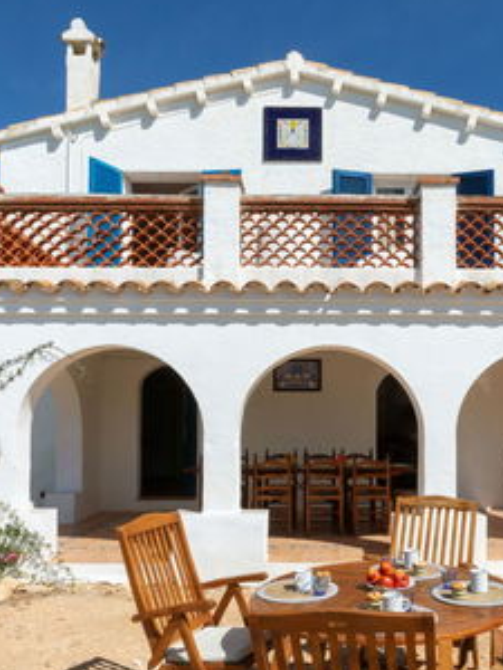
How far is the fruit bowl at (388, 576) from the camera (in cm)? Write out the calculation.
Edges: (366, 576), (411, 577)
Physical size ≈ 29.5 cm
Size in the image = √((411 − 366)² + (577 − 576)²) = 45 px
Focal length ≈ 620 px
Depth = focal length × physical size ÷ size in the image = 620 × 29.5 ÷ 45 = 406.4 cm
